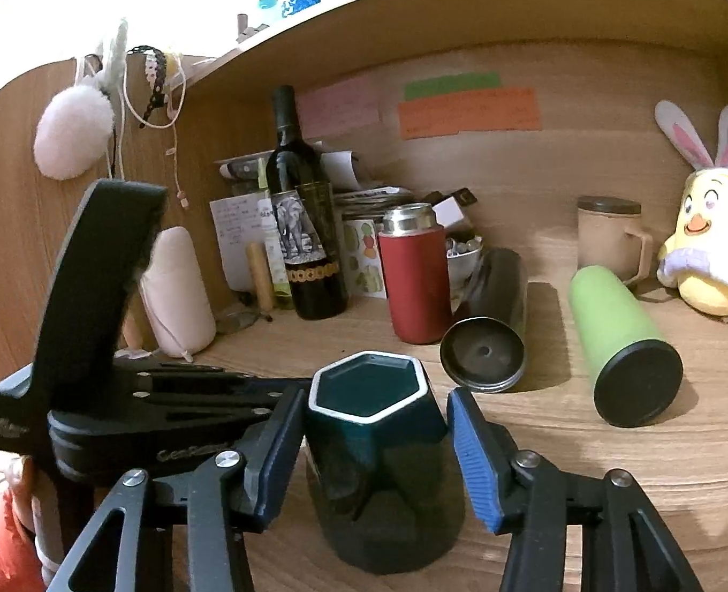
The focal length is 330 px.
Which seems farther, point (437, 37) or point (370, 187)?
point (370, 187)

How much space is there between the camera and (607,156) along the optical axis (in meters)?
0.327

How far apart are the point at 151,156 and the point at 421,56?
408 millimetres

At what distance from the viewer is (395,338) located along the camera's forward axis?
0.334m

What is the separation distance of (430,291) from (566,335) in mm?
144

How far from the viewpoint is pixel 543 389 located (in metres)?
0.215

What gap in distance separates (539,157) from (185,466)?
0.486 m

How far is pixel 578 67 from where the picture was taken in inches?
11.58

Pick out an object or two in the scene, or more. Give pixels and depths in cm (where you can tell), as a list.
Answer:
- wine bottle (304, 237): 37.3 cm
- teal cup (381, 472): 9.8 cm
- green tumbler (621, 333): 15.6 cm
- yellow plush chick (718, 247)
- lidded mug (608, 244): 29.9 cm
- black tumbler (491, 327): 21.7 cm

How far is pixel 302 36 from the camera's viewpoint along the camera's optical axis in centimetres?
28.1

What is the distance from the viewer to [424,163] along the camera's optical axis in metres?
0.465

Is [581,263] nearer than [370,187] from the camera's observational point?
Yes

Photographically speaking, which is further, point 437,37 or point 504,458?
point 437,37

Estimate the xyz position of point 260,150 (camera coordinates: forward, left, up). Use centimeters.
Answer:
(53.9, 18.7, 26.5)

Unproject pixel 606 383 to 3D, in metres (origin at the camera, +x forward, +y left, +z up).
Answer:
(0.153, -0.144, -0.050)

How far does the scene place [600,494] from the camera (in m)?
0.057

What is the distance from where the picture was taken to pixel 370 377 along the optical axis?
0.132 m

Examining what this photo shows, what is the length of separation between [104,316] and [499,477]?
0.121 m
